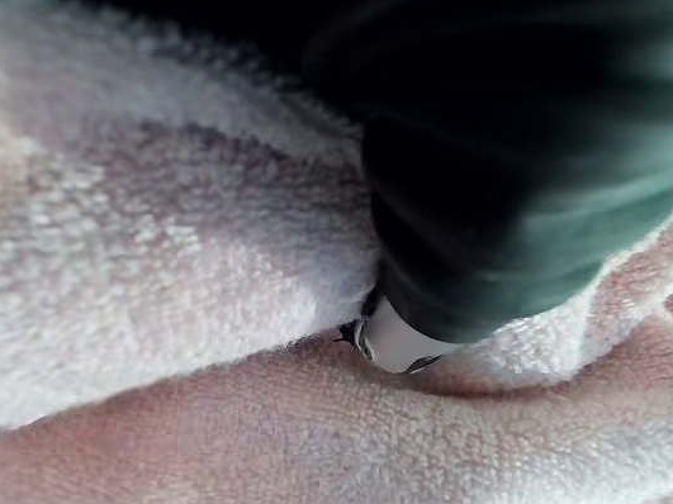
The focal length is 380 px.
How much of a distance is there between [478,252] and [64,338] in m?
0.086

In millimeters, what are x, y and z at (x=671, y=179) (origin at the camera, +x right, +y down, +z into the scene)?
(44, -9, 52)

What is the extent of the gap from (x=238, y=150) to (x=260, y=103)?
1.0 cm

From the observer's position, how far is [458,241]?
0.064 meters

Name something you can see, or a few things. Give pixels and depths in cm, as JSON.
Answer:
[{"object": "cloth", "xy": [169, 476], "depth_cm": 7.9}]

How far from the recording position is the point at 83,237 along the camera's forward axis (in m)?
0.076

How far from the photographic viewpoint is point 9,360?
79mm

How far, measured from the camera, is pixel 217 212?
8.3cm

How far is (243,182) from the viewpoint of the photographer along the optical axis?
0.272 ft

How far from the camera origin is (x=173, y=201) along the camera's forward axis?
0.262 ft

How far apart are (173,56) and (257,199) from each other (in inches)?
1.15

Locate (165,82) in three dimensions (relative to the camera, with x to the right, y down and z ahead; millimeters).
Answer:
(-32, -31, 73)

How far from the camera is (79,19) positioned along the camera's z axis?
6.5cm

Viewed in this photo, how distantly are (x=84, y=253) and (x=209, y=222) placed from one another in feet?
0.083

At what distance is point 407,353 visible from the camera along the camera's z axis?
0.075m
